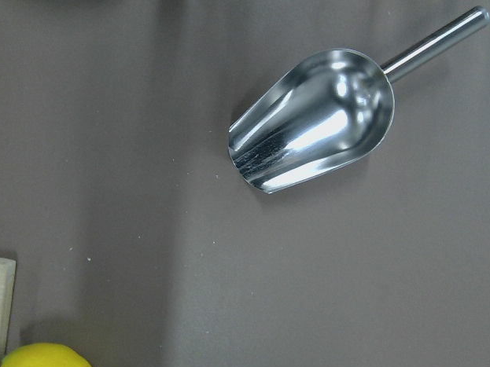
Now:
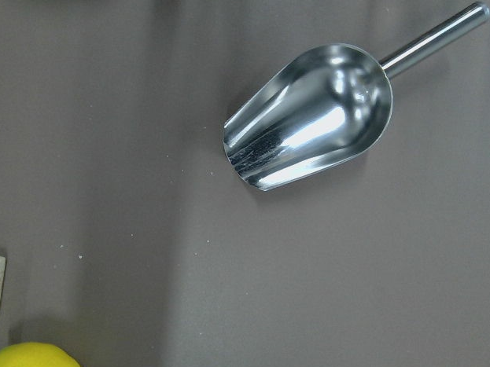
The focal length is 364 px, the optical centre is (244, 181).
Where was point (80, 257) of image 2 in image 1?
[89, 259]
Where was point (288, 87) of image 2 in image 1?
[292, 91]
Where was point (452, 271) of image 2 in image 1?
[453, 270]
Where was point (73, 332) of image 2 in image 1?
[83, 332]
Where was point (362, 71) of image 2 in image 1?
[364, 75]
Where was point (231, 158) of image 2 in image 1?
[236, 161]
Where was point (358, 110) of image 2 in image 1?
[360, 113]
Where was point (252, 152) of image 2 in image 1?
[256, 155]
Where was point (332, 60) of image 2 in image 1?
[334, 65]
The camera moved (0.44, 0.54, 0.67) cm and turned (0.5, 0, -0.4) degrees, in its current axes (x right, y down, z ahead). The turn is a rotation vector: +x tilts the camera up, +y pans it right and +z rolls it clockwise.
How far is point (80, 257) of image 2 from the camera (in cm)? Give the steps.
Same point in image 1: (89, 259)
Lens distortion: small
Corrected for the turn = (89, 259) rotated by (-0.5, 0, 0.4) degrees = (88, 261)
Parallax in x = 88 - 80 = 8 px, too small to triangulate
Depth by eye ≈ 33.6 cm
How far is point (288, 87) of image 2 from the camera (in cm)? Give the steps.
Same point in image 1: (292, 91)
Lens distortion: small
Corrected for the turn = (292, 91) rotated by (-0.5, 0, 0.4) degrees = (293, 95)
Parallax in y = 95 - 87 = 8 px, too small to triangulate
Depth by eye ≈ 31.2 cm
